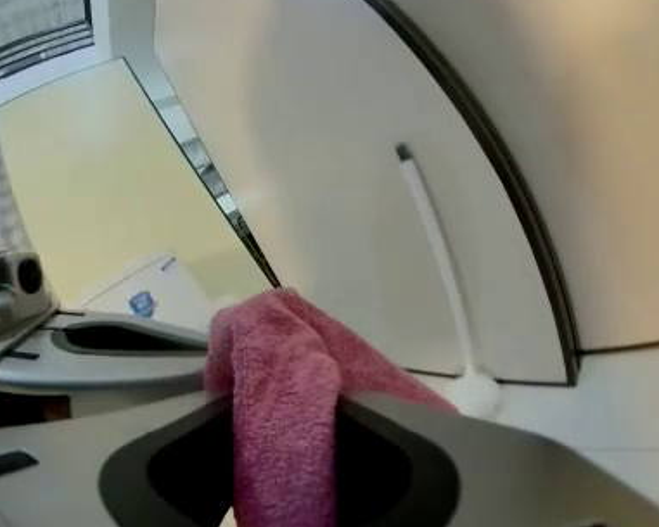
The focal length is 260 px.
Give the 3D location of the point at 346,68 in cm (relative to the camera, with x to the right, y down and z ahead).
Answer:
(3.7, -31.6, 36.3)

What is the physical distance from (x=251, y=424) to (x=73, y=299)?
0.961m

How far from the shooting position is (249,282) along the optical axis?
932 mm

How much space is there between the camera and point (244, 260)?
36.98 inches

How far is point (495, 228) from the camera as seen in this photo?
1.067 ft

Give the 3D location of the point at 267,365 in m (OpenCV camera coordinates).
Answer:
(-0.022, 0.037, 0.089)

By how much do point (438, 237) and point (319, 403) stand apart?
14.09 inches

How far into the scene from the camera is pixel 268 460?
0.242 ft

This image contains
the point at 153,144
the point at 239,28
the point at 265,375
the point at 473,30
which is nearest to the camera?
the point at 265,375

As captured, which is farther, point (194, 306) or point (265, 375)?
point (194, 306)

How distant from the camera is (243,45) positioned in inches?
19.64

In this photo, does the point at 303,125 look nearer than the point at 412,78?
No

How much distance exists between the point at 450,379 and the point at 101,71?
1.718 m

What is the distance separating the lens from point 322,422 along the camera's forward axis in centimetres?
8.1

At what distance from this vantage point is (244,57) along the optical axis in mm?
519

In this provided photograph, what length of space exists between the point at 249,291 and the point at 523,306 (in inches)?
32.20

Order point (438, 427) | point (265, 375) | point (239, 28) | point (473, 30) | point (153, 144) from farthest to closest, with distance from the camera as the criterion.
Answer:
point (153, 144) > point (239, 28) > point (473, 30) > point (265, 375) > point (438, 427)

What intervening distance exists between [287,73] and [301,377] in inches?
22.32

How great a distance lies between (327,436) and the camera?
80mm

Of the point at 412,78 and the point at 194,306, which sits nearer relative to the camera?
the point at 412,78

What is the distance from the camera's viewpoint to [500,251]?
332 mm

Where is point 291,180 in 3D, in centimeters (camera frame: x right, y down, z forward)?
(-8.9, -20.1, 60.5)

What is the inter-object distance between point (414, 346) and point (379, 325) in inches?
3.65
